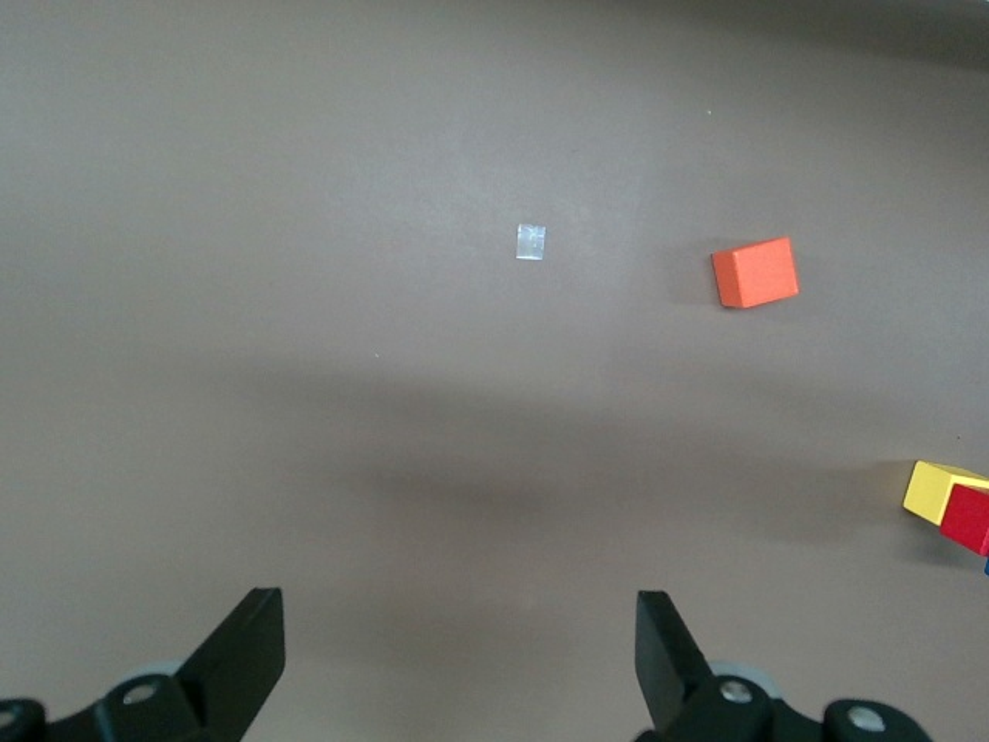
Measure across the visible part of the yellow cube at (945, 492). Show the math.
Physical span ≈ 5.5 cm
Edges: (935, 524), (954, 467)
Span in pixels = √((954 - 935)² + (524 - 467)²) = 60 px
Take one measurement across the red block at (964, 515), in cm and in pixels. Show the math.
Physical span ≈ 5.0 cm
Edges: (964, 486), (964, 544)
Span in pixels = 544 - 486 = 58 px
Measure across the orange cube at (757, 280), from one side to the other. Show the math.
Physical span ≈ 5.0 cm
Edges: (749, 244), (762, 303)
Span in pixels = √((762 - 749)² + (303 - 244)²) = 60 px
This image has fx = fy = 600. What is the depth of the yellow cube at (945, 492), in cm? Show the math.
Distance = focal length × physical span / span in pixels = 600 × 5.5 / 60 = 55.0 cm
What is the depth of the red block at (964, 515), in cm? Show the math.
Distance = focal length × physical span / span in pixels = 600 × 5.0 / 58 = 51.7 cm
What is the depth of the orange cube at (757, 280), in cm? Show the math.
Distance = focal length × physical span / span in pixels = 600 × 5.0 / 60 = 50.0 cm
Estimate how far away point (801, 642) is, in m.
0.607
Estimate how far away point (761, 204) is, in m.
0.535
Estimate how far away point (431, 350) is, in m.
0.550
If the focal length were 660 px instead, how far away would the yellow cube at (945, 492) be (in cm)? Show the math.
Distance = focal length × physical span / span in pixels = 660 × 5.5 / 60 = 60.5 cm
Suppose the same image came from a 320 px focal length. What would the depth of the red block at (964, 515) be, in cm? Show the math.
Distance = focal length × physical span / span in pixels = 320 × 5.0 / 58 = 27.6 cm
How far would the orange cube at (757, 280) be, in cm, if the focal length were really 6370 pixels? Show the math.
Distance = focal length × physical span / span in pixels = 6370 × 5.0 / 60 = 530.8 cm
